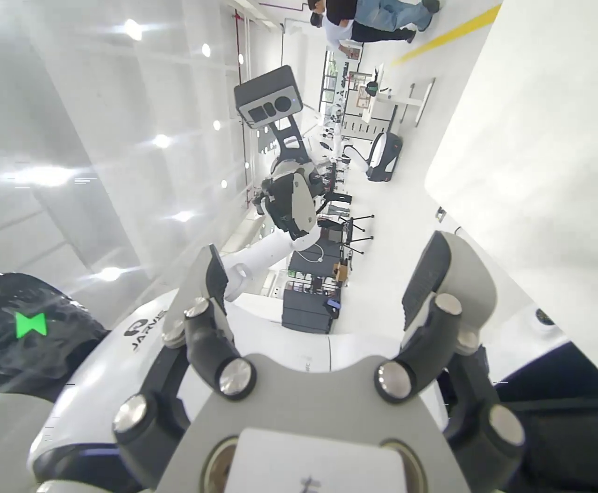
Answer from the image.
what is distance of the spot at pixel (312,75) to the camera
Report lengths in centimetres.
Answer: Around 638.5 cm.
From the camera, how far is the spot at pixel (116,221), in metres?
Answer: Looks like 4.096 m.
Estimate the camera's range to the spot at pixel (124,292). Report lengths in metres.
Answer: 4.403 m from the camera.
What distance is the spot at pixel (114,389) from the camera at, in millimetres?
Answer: The spot at pixel (114,389) sits about 291 mm away.
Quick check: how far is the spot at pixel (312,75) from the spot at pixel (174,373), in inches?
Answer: Around 312.9 in, point to point.
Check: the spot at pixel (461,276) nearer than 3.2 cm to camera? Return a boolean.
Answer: False
